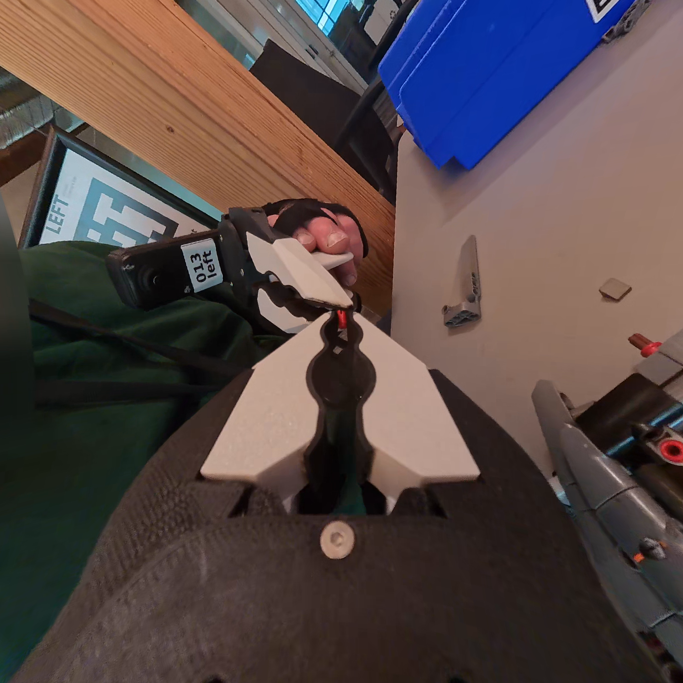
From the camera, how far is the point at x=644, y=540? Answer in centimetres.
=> Looks like 7.7 centimetres.
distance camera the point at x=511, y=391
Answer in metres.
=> About 0.163 metres.
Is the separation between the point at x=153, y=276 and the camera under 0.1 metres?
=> no
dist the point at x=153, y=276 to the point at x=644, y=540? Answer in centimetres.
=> Looks like 27.5 centimetres.
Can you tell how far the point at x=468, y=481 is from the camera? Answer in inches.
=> I'd estimate 2.5 inches.
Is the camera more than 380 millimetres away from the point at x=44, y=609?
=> no
